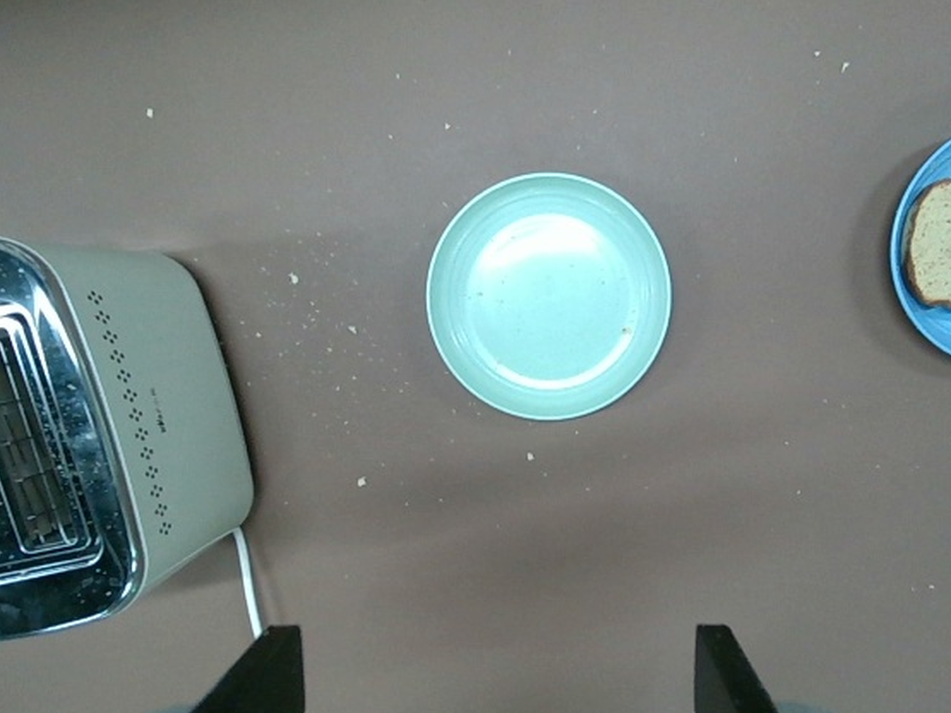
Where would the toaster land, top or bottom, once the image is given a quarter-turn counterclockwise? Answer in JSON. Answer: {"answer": "bottom"}
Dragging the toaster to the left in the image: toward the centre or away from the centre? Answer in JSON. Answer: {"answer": "away from the centre"}
